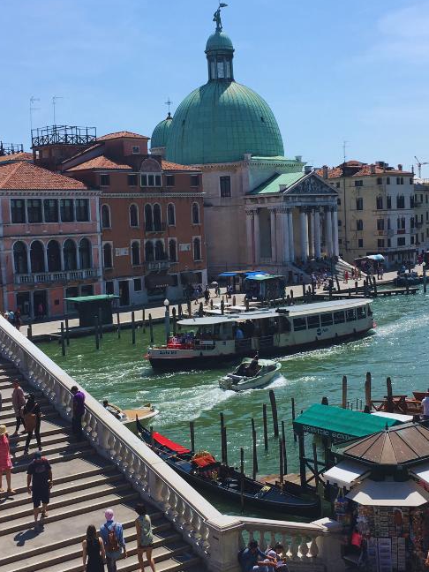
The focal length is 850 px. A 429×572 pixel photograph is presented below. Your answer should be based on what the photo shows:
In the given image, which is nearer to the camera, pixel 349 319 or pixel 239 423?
pixel 239 423

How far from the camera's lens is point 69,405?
51.9 feet

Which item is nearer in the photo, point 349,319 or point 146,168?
point 349,319

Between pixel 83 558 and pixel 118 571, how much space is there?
22.4 inches

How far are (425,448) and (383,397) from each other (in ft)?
55.2

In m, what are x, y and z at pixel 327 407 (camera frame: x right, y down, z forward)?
(2.78, 3.00, 21.07)

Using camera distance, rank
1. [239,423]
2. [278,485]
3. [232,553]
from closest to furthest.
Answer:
[232,553], [278,485], [239,423]

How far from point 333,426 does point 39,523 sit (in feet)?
28.4

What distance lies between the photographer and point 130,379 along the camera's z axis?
124 feet

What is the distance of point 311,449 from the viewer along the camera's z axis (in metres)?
25.2

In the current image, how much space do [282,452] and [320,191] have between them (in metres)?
58.2

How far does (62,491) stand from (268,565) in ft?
11.7

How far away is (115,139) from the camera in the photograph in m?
59.9

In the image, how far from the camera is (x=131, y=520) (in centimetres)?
1302

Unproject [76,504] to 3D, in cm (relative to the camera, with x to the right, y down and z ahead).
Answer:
(-216, 342, 1337)

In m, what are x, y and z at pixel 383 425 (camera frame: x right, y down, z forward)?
(3.70, 3.06, 18.63)

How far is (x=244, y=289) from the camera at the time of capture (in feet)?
216

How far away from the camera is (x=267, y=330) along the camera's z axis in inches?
1677

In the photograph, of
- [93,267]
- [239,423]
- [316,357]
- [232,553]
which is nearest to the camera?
[232,553]

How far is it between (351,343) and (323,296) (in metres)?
18.4

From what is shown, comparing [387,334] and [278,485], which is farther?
[387,334]

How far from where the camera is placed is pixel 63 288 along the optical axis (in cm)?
5388

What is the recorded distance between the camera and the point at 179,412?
102 feet
